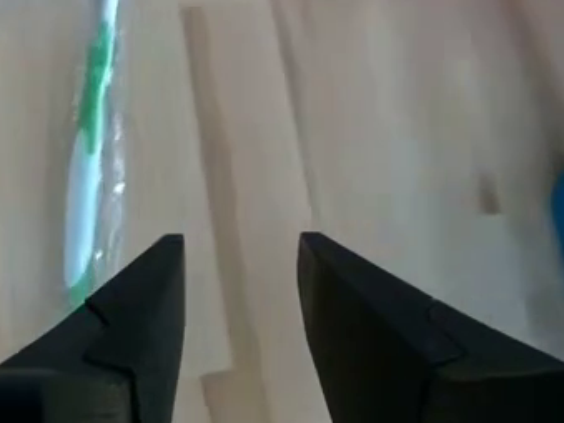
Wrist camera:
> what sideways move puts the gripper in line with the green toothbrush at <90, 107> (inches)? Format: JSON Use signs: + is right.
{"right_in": -2.2}
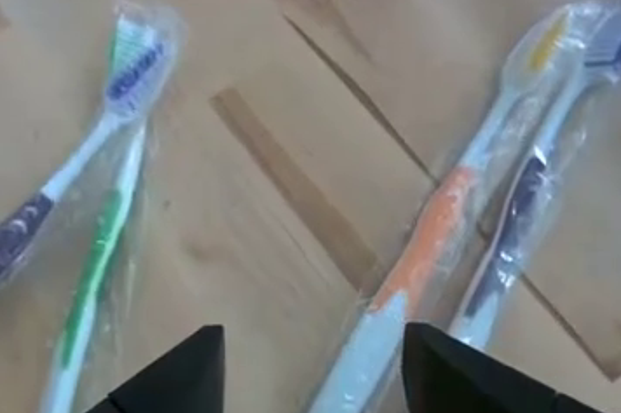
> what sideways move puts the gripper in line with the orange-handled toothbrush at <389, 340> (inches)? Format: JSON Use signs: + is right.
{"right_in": 0.9}
